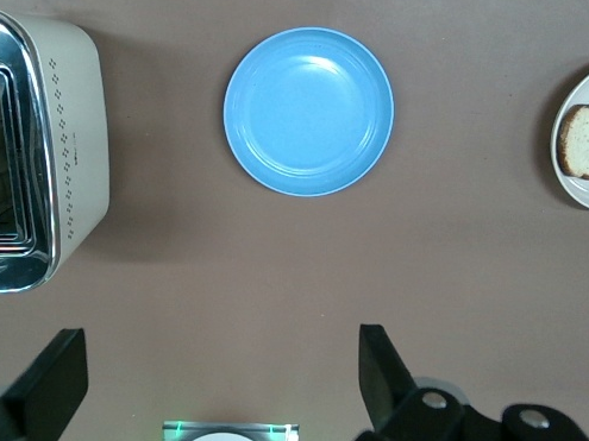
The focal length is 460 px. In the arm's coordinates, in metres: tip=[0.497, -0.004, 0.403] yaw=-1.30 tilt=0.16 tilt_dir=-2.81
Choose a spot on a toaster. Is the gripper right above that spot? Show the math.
Toaster: at (66, 146)
Going straight down, the gripper lands at: (242, 135)
Error right in the picture: about -0.158 m
Error up in the picture: about 0.017 m, after correcting for the viewing angle (in raw pixels, the point is below the landing spot)
Picture right, in the arm's axes = (cos(yaw), sin(yaw)) = (cos(-1.30), sin(-1.30)) = (0.267, -0.964)
Picture up, in the arm's axes = (-sin(yaw), cos(yaw)) = (0.964, 0.267)
Move = error right * picture right + error up * picture up = -0.158 * (0.267, -0.964) + 0.017 * (0.964, 0.267) = (-0.026, 0.157) m
New position = tip + move = (0.497, -0.004) + (-0.026, 0.157) = (0.471, 0.153) m
Length of the move = sqrt((-0.026)^2 + 0.157^2) = 0.159 m
Lined up (within 0.02 m)? 0.159 >= 0.02, so no
